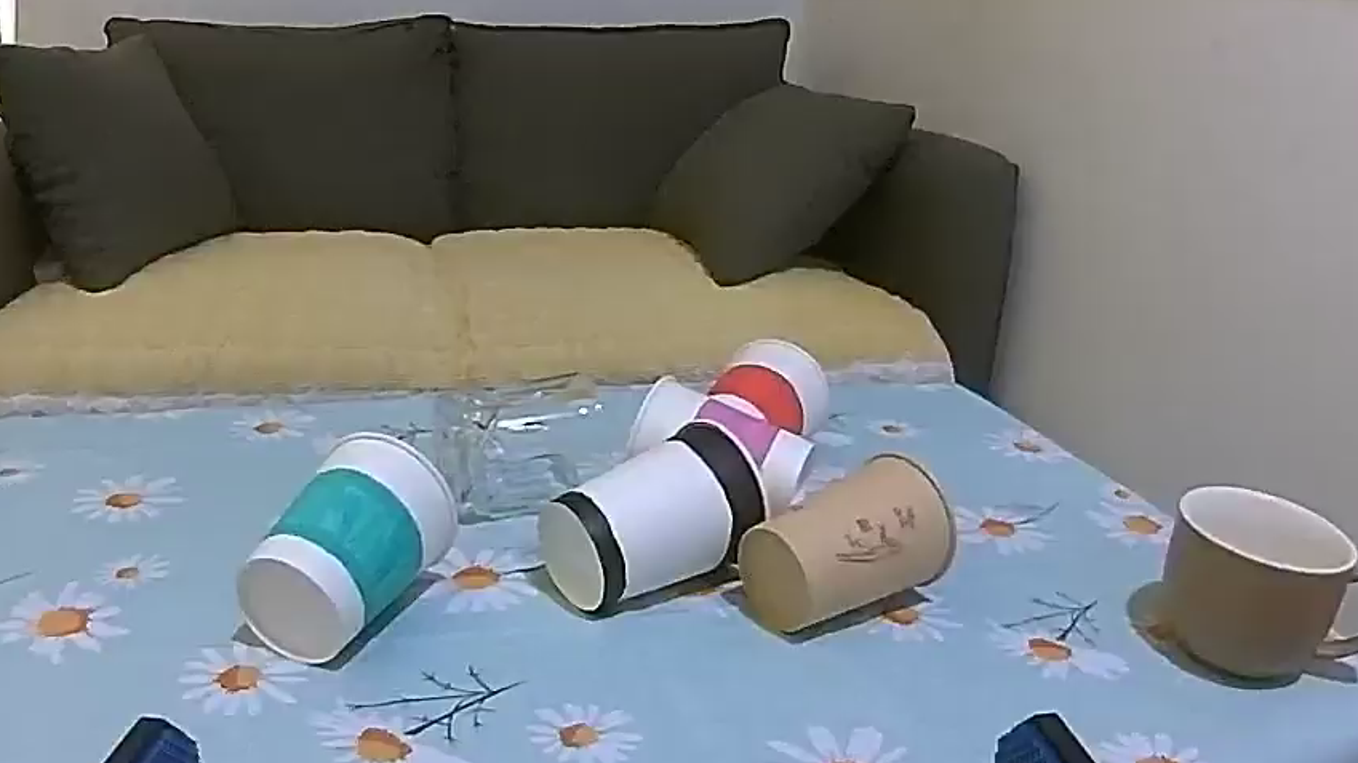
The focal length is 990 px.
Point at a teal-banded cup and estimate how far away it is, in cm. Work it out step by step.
Location: (352, 568)
Edge pixels: (289, 503), (404, 598)
Size in the image = sqrt((404 - 289)^2 + (598 - 503)^2) = 149 px
Physical size: about 6.4 cm
Depth = focal length * physical size / size in the image = 990 * 6.4 / 149 = 42.5 cm
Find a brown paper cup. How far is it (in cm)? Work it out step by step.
Location: (848, 563)
Edge pixels: (744, 599), (944, 499)
Size in the image = sqrt((944 - 744)^2 + (599 - 499)^2) = 224 px
Physical size: about 10.6 cm
Depth = focal length * physical size / size in the image = 990 * 10.6 / 224 = 46.8 cm
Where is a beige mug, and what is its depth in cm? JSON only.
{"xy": [1264, 579], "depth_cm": 37.1}
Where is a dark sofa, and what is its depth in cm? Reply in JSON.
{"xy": [440, 152], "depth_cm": 145.1}
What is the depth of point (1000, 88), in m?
1.132
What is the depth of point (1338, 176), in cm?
66.1
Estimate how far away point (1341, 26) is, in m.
0.622
